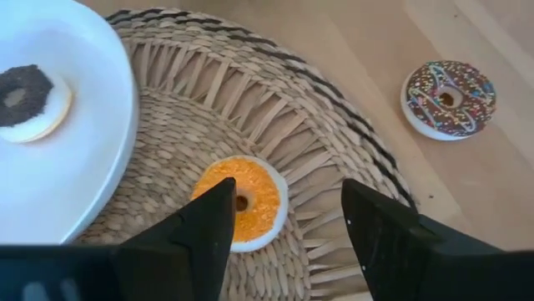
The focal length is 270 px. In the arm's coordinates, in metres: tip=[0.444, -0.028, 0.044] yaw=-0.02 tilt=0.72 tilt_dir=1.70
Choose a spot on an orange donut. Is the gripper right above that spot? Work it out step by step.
Orange donut: pixel (242, 201)
Spot straight below the gripper: (297, 211)
Error right in the image ≈ -0.027 m
Error up in the image ≈ 0.002 m
Image right, in the arm's axes = (cos(yaw), sin(yaw)) = (cos(-0.02), sin(-0.02)) = (1.000, -0.020)
Image up, in the arm's axes = (-sin(yaw), cos(yaw)) = (0.020, 1.000)
Move = error right * image right + error up * image up = -0.027 * (1.000, -0.020) + 0.002 * (0.020, 1.000) = (-0.027, 0.003) m
Target = tip + move = (0.444, -0.028) + (-0.027, 0.003) = (0.417, -0.025) m
Distance to move = sqrt((-0.027)^2 + 0.003^2) = 0.027 m
Lined up (within 0.02 m)? 0.027 >= 0.02, so no
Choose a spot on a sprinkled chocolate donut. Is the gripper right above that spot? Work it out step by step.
Sprinkled chocolate donut: pixel (451, 99)
Spot straight below the gripper: (297, 211)
Error right in the image ≈ 0.090 m
Error up in the image ≈ 0.060 m
Image right, in the arm's axes = (cos(yaw), sin(yaw)) = (cos(-0.02), sin(-0.02)) = (1.000, -0.020)
Image up, in the arm's axes = (-sin(yaw), cos(yaw)) = (0.020, 1.000)
Move = error right * image right + error up * image up = 0.090 * (1.000, -0.020) + 0.060 * (0.020, 1.000) = (0.091, 0.058) m
Target = tip + move = (0.444, -0.028) + (0.091, 0.058) = (0.535, 0.030) m
Distance to move = sqrt(0.091^2 + 0.058^2) = 0.108 m
Lined up (within 0.02 m)? 0.108 >= 0.02, so no
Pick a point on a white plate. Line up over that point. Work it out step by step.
White plate: pixel (57, 159)
Spot straight below the gripper: (297, 211)
Error right in the image ≈ -0.150 m
Error up in the image ≈ 0.033 m
Image right, in the arm's axes = (cos(yaw), sin(yaw)) = (cos(-0.02), sin(-0.02)) = (1.000, -0.020)
Image up, in the arm's axes = (-sin(yaw), cos(yaw)) = (0.020, 1.000)
Move = error right * image right + error up * image up = -0.150 * (1.000, -0.020) + 0.033 * (0.020, 1.000) = (-0.149, 0.036) m
Target = tip + move = (0.444, -0.028) + (-0.149, 0.036) = (0.295, 0.008) m
Distance to move = sqrt((-0.149)^2 + 0.036^2) = 0.153 m
Lined up before moving (within 0.02 m)? 0.153 >= 0.02, so no
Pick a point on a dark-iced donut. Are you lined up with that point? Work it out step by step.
Dark-iced donut: pixel (24, 99)
Spot straight below the gripper: (297, 211)
Error right in the image ≈ -0.161 m
Error up in the image ≈ 0.064 m
Image right, in the arm's axes = (cos(yaw), sin(yaw)) = (cos(-0.02), sin(-0.02)) = (1.000, -0.020)
Image up, in the arm's axes = (-sin(yaw), cos(yaw)) = (0.020, 1.000)
Move = error right * image right + error up * image up = -0.161 * (1.000, -0.020) + 0.064 * (0.020, 1.000) = (-0.160, 0.067) m
Target = tip + move = (0.444, -0.028) + (-0.160, 0.067) = (0.284, 0.039) m
Distance to move = sqrt((-0.160)^2 + 0.067^2) = 0.173 m
Lined up (within 0.02 m)? 0.173 >= 0.02, so no
